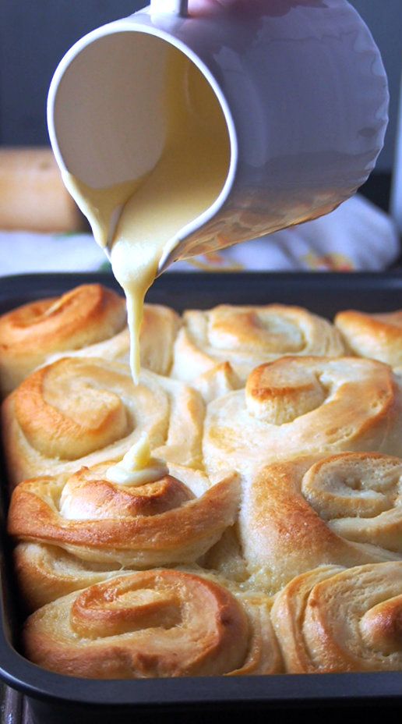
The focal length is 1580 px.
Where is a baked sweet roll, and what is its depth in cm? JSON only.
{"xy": [151, 630], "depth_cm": 57.8}
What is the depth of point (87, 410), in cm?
71.7
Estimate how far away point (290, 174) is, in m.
0.557
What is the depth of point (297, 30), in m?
0.552
